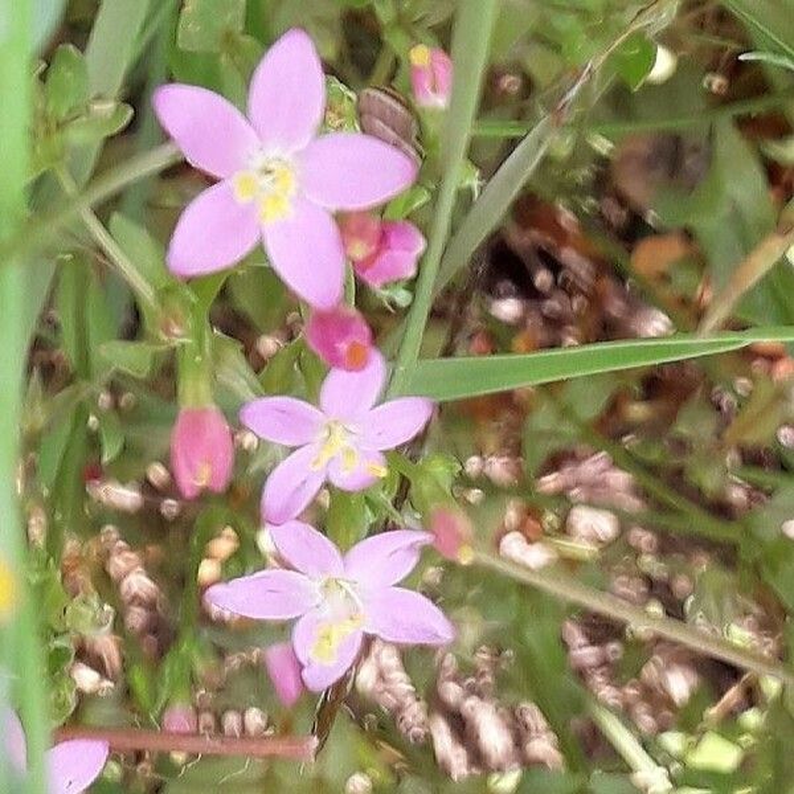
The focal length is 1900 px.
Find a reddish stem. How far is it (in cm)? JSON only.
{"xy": [196, 744], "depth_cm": 9.3}
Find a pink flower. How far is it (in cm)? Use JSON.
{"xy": [275, 172], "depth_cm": 8.8}
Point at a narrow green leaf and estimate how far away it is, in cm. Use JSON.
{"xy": [495, 201], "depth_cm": 10.1}
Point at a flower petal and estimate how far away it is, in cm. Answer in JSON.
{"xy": [287, 93], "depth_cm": 8.6}
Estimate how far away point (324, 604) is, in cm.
10.0
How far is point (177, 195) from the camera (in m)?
0.114
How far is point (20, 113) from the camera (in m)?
0.075
